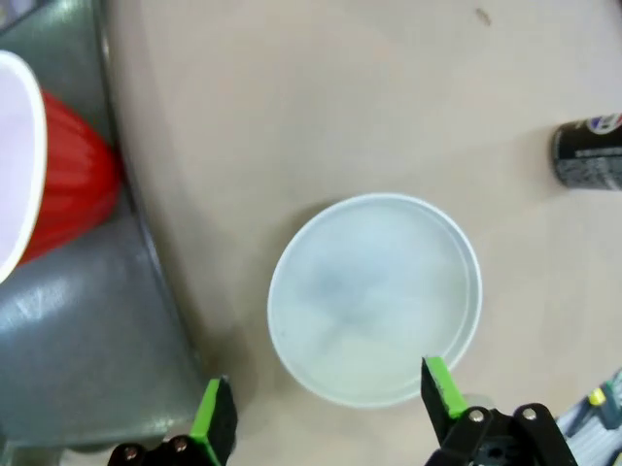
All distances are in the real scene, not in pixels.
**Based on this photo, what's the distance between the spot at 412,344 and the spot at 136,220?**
about 18.2 centimetres

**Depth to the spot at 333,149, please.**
about 20.5 centimetres

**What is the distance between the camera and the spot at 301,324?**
about 20.0 centimetres

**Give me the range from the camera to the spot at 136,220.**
about 17.5 centimetres

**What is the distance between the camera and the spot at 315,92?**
about 20.0 centimetres

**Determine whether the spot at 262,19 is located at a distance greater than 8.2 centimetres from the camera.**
yep

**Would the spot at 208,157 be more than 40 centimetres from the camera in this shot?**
nope

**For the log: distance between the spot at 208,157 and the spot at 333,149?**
about 7.4 centimetres

